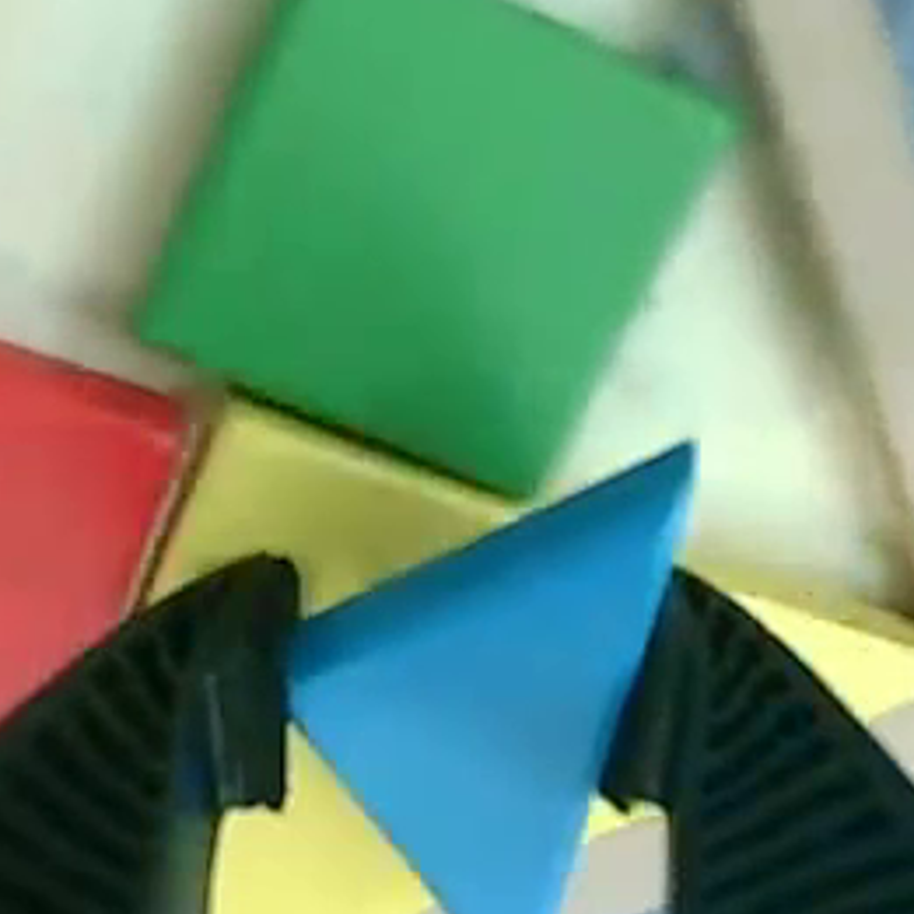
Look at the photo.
gripper opening for the green square = 3.4 cm
